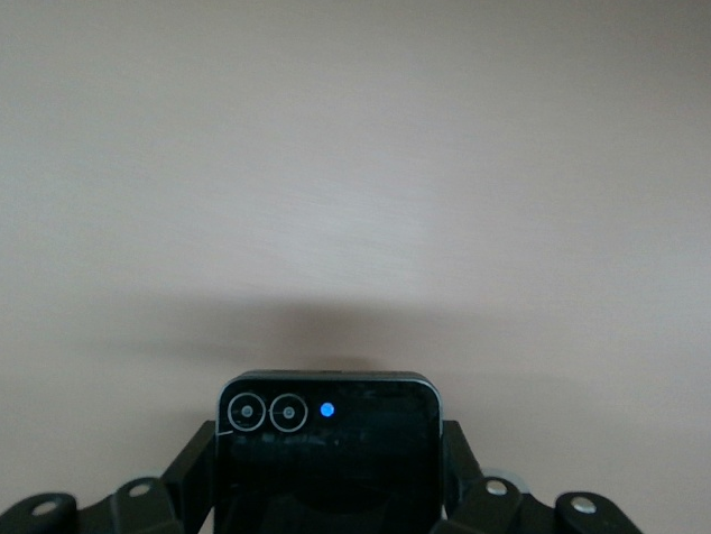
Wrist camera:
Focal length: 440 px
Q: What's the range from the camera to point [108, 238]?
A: 21.7 centimetres
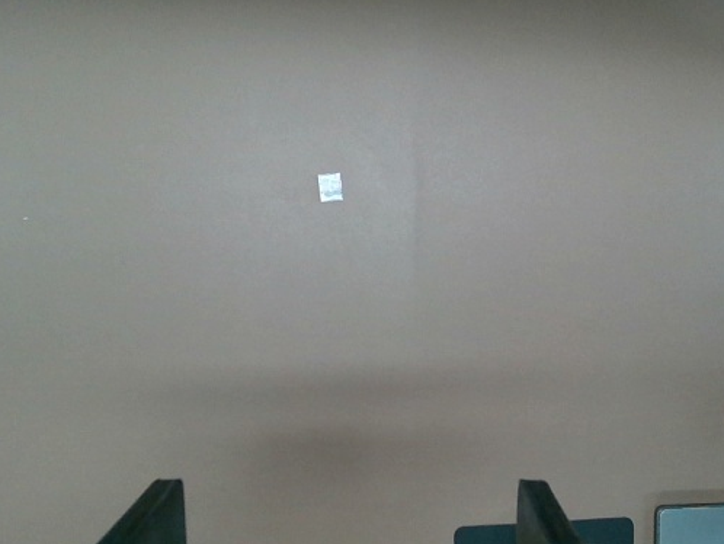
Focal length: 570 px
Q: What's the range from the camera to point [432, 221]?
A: 61.4 centimetres
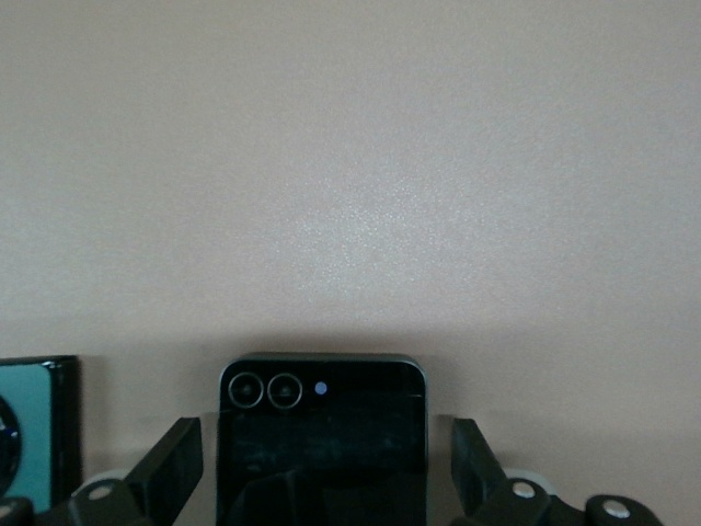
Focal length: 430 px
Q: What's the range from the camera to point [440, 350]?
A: 15.9 centimetres
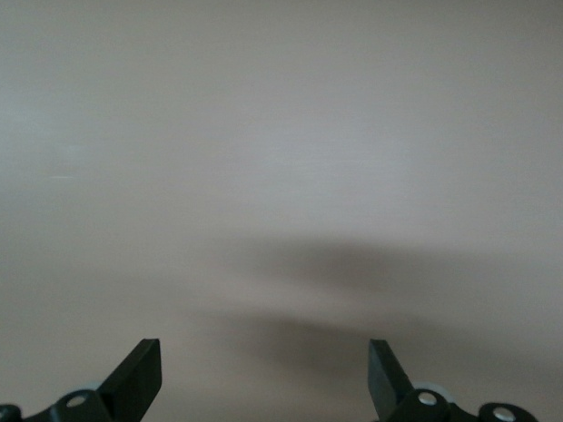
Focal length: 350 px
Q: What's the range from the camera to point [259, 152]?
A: 28.2 centimetres
